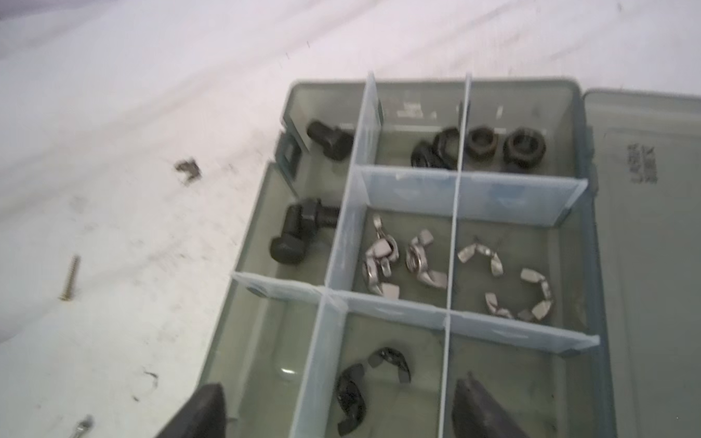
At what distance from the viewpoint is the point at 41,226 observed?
335 mm

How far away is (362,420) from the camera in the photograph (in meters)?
0.211

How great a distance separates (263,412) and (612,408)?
0.607 feet

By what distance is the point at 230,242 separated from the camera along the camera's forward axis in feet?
0.929

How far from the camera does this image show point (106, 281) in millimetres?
294

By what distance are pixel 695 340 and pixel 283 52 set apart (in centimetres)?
37.5

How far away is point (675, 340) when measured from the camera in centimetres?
20.0

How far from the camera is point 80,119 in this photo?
1.276ft

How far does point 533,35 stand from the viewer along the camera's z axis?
300 mm

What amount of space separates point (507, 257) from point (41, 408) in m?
0.352

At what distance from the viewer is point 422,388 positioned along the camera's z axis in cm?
21.5

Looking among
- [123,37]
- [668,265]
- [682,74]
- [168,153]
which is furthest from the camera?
[123,37]

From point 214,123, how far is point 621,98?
328 millimetres

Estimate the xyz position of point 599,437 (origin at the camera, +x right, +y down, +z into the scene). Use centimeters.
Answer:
(10.6, 8.7, 16.0)

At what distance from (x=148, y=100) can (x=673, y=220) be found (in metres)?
0.462

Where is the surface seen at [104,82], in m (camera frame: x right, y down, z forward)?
(-0.301, -0.156, 0.407)

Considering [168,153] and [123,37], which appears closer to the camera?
[168,153]

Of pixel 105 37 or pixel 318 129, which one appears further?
pixel 105 37

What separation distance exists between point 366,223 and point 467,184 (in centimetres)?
8.1

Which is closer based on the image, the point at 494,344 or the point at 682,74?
the point at 494,344

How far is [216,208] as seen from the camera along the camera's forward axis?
29.9 cm

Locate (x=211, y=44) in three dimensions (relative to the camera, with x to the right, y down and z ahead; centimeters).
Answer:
(-16.2, -19.0, 39.0)

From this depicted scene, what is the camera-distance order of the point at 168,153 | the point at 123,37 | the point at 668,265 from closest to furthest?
the point at 668,265
the point at 168,153
the point at 123,37
